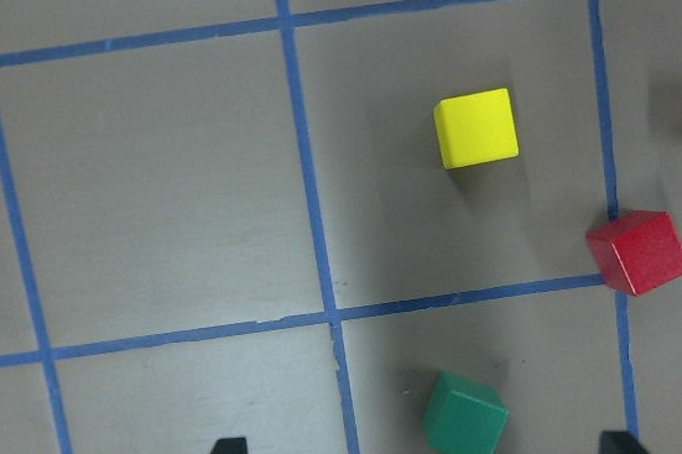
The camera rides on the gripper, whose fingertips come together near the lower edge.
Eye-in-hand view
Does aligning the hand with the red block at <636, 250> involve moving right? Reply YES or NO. YES
